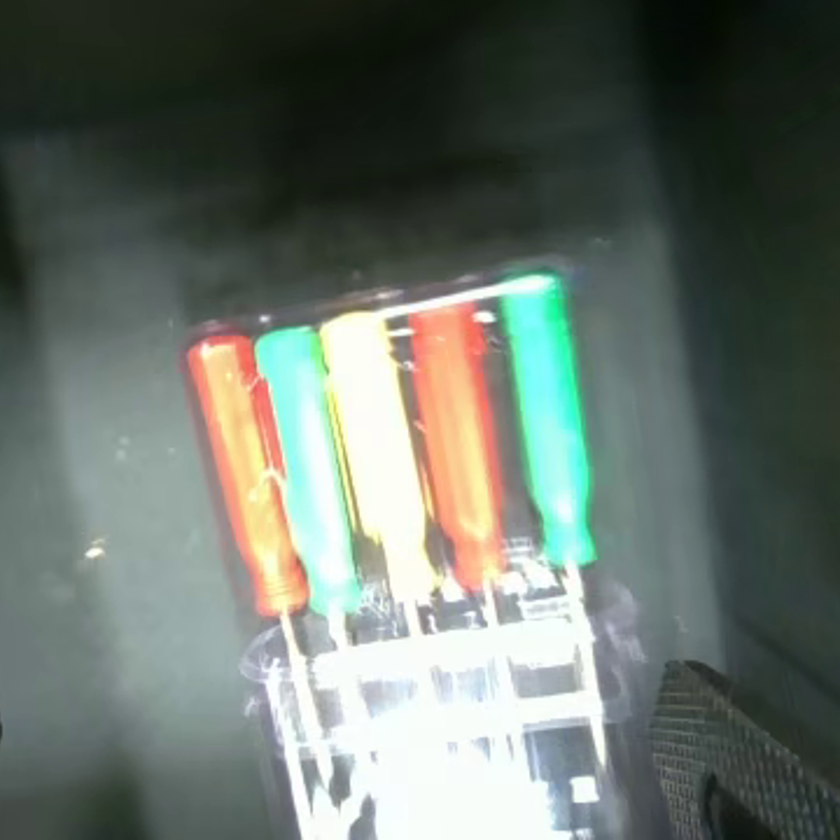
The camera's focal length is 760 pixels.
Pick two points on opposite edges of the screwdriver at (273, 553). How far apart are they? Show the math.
Actual size ≈ 8.4 cm
Endpoints: (217, 338), (321, 737)
Size in pixels = √((321 − 217)² + (737 − 338)²) = 412 px
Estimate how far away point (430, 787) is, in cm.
15.5
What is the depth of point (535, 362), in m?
0.134
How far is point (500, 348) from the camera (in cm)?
13.5
